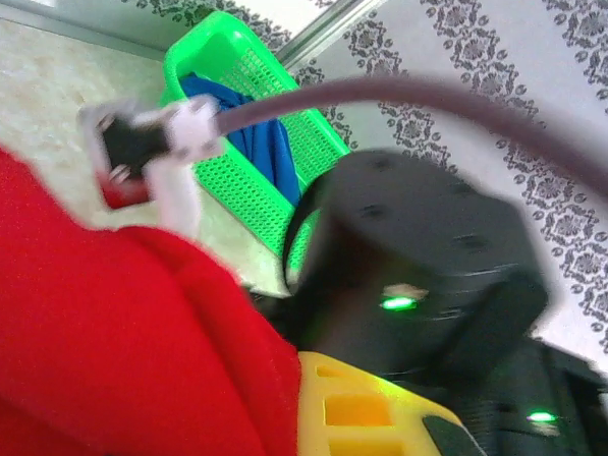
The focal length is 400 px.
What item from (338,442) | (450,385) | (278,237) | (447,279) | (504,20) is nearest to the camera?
(338,442)

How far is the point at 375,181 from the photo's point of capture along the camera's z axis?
0.123 meters

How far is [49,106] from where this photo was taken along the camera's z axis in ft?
1.273

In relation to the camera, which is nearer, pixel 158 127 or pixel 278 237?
pixel 158 127

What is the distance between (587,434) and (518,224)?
3.88 inches

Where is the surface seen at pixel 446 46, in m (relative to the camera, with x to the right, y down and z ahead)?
(0.225, -0.287, 0.633)

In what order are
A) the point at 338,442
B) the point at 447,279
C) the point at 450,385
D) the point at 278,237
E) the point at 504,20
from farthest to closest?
1. the point at 504,20
2. the point at 278,237
3. the point at 450,385
4. the point at 447,279
5. the point at 338,442

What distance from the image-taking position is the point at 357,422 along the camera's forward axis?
0.074 m

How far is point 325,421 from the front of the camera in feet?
0.209

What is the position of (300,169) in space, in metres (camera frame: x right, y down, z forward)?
(-0.006, -0.104, 0.712)

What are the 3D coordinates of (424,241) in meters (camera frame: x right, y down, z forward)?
(0.031, 0.004, 0.106)

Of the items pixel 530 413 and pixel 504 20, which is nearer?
pixel 530 413

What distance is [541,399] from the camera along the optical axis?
0.158 metres

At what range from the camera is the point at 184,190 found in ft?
0.512

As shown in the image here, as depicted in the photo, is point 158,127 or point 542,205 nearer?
point 158,127

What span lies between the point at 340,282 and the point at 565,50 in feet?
2.047

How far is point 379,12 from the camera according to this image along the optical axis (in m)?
0.677

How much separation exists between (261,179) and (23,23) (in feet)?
0.988

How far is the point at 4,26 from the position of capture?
1.260ft

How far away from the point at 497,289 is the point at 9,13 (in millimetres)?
521

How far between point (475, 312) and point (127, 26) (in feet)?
1.913

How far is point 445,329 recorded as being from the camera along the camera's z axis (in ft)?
0.388

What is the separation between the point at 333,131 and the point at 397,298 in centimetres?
59.9
